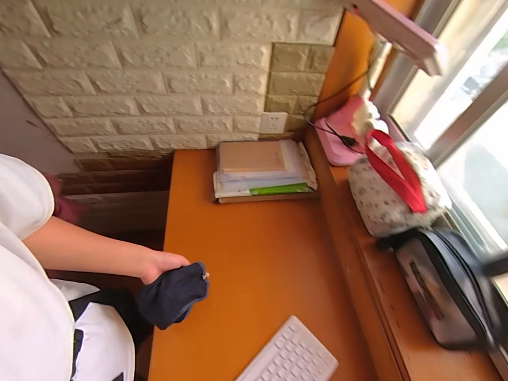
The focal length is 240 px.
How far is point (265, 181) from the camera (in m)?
0.791
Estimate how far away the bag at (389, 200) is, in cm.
58.5
